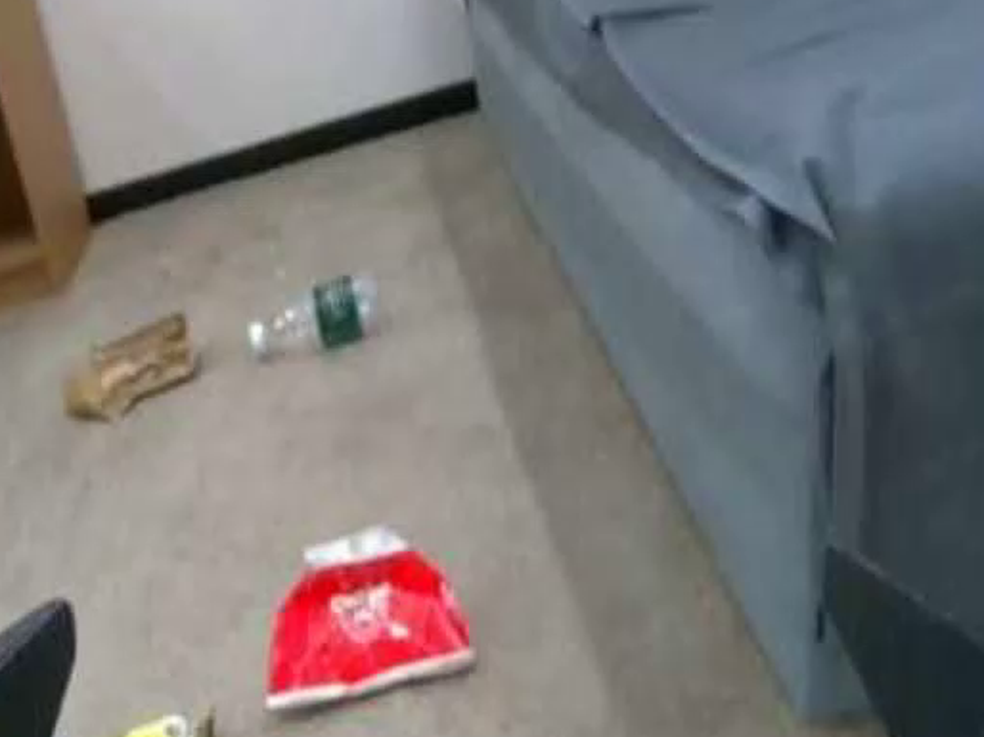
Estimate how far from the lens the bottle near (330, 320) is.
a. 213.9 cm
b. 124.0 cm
b

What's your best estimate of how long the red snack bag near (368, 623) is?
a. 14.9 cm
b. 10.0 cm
a

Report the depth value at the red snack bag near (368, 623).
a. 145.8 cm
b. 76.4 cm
b

